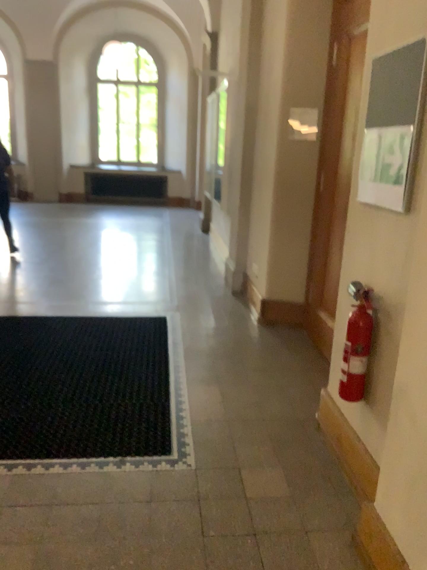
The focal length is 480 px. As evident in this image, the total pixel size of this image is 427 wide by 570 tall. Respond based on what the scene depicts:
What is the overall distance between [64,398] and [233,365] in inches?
44.2

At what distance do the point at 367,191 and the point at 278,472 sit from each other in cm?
131

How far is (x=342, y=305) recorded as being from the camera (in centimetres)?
216

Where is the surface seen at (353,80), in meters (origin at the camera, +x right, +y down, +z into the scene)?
(0.66, -0.93, 2.24)

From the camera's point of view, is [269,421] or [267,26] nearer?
[269,421]

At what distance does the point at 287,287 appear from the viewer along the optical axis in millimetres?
4016

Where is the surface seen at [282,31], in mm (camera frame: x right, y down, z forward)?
(517, -1831, 3539)

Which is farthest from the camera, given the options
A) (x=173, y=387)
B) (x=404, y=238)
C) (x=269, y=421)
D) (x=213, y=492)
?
(x=173, y=387)

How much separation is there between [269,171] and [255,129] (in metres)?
0.74

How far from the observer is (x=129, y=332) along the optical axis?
375cm

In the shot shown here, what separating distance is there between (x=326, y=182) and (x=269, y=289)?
100 cm

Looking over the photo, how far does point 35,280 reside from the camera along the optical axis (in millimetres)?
4965

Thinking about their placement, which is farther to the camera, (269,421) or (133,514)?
(269,421)

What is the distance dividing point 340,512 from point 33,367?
6.74 ft

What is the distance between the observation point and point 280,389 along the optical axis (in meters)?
2.95

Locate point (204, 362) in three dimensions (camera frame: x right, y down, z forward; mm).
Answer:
(-55, 575, 3266)

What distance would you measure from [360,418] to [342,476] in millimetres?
316

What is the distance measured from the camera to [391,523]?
1560 mm

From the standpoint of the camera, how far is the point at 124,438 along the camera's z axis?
237cm

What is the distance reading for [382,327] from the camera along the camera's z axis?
1912 mm

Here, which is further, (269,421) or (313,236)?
(313,236)

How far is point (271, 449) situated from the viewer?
2.34 m

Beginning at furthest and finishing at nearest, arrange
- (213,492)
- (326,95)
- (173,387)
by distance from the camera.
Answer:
(326,95), (173,387), (213,492)
